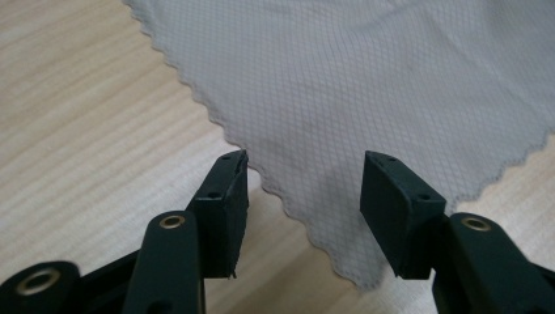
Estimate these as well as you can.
Q1. What's the depth of pixel (187, 148) in this frame, in cm?
A1. 12.4 cm.

Q2. From this vantage point, how far off is pixel (471, 54), in cm?
A2. 14.4 cm.

Q3. Distance of pixel (90, 246) from the lens, in cm?
A3. 10.7 cm.

Q4. Which is closest to the camera between pixel (96, 50) and pixel (100, 195)?
A4. Pixel (100, 195).

Q5. At what distance from the camera does pixel (386, 134) appear, in cm?
A5. 12.7 cm.

Q6. What depth does the camera see pixel (186, 134) at, in cm?
A6. 12.7 cm.

